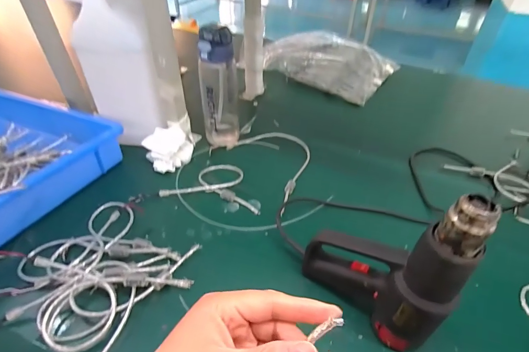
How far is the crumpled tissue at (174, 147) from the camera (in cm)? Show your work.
Edges: (152, 165), (200, 136)
Physical size ≈ 11.6 cm
Size in the image = √((200 − 152)² + (165 − 136)²) = 56 px
Focal length ≈ 310 px
Distance = focal length × physical size ÷ size in the image = 310 × 11.6 ÷ 56 = 64.2 cm
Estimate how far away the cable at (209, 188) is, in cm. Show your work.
Edges: (158, 192), (259, 211)
Physical size ≈ 19.9 cm
Size in the image = √((259 − 158)² + (211 − 192)²) = 103 px
Distance = focal length × physical size ÷ size in the image = 310 × 19.9 ÷ 103 = 59.9 cm
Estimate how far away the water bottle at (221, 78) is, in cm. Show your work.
Edges: (214, 24), (223, 147)
Physical size ≈ 25.3 cm
Size in the image = √((223 − 214)² + (147 − 24)²) = 123 px
Distance = focal length × physical size ÷ size in the image = 310 × 25.3 ÷ 123 = 63.8 cm
